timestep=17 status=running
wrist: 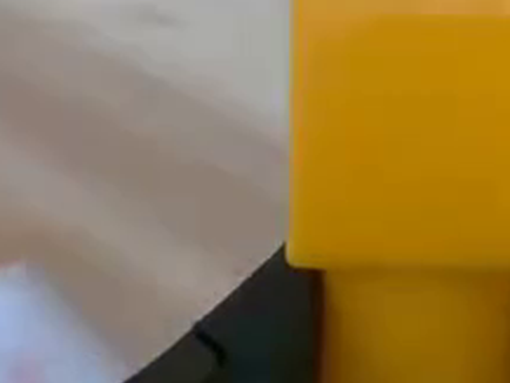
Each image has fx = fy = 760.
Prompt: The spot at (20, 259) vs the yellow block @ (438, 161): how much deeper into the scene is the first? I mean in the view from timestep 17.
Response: by 12.9 cm

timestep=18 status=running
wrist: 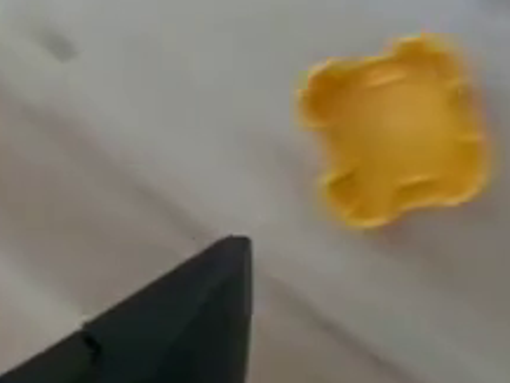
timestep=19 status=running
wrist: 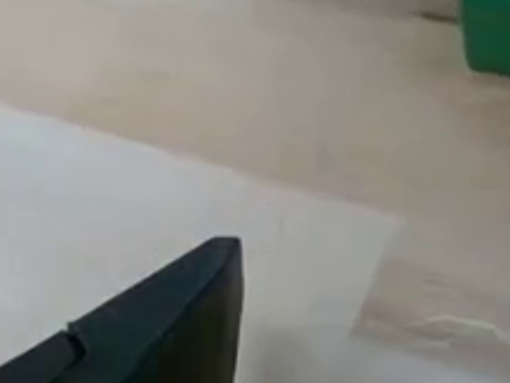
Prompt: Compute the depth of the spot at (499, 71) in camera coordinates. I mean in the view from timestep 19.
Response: 13.4 cm or so.

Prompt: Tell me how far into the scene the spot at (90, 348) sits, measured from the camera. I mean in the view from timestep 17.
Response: I'd say 20.0 cm.

